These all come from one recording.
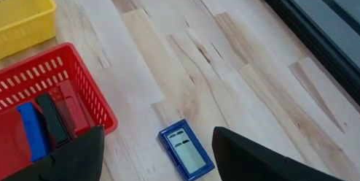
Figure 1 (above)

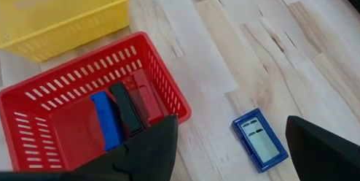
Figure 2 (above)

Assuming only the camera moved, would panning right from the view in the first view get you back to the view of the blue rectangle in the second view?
no
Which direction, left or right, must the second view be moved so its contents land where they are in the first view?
left
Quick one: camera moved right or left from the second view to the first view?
right
